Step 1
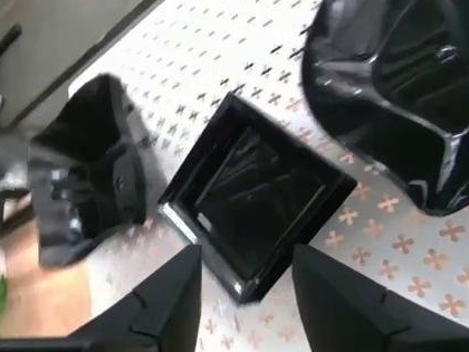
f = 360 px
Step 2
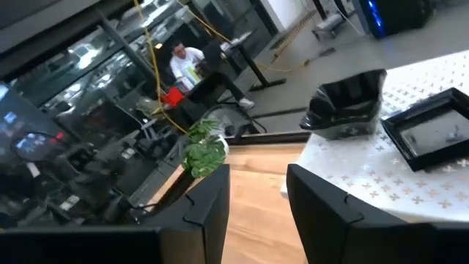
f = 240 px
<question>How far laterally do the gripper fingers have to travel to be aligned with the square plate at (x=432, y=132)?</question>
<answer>15.4 cm right</answer>
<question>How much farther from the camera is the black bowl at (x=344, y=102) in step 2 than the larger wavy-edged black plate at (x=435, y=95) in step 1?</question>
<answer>20.2 cm</answer>
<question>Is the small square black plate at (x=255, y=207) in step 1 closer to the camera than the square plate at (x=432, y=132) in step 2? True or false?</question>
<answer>true</answer>
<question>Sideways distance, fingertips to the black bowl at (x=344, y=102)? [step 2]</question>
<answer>12.7 cm right</answer>
